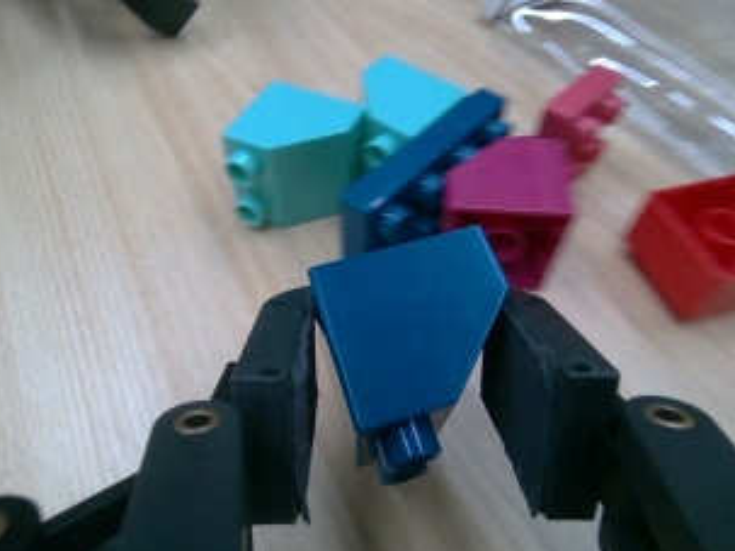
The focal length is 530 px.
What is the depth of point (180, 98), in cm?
20.5
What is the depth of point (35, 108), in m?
0.200
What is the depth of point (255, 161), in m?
0.144
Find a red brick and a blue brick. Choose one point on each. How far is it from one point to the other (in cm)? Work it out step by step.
Red brick: pixel (721, 243), depth ≈ 13.6 cm
Blue brick: pixel (406, 338), depth ≈ 8.4 cm
Difference in the image plane ≈ 8.9 cm
Depth difference = 13.6 - 8.4 = 5.2 cm
Distance = sqrt(difference in the image plane^2 + depth difference^2) = sqrt(8.9^2 + 5.2^2) = 10.3 cm
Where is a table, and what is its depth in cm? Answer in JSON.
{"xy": [64, 243], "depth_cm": 16.0}
